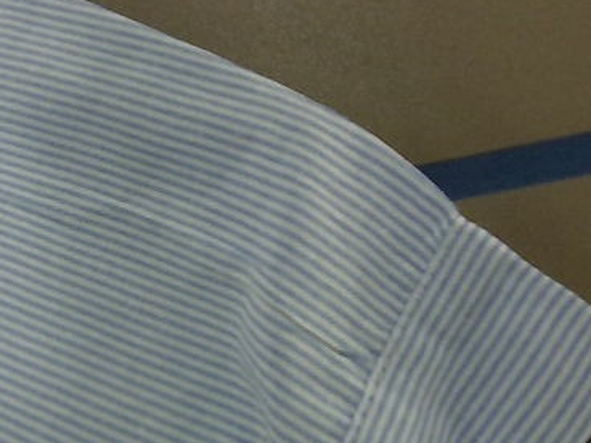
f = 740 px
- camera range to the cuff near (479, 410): 6.2 in
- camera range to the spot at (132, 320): 6.8 in
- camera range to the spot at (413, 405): 6.2 in
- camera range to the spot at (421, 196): 6.7 in
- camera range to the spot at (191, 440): 6.5 in
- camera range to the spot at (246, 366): 6.5 in
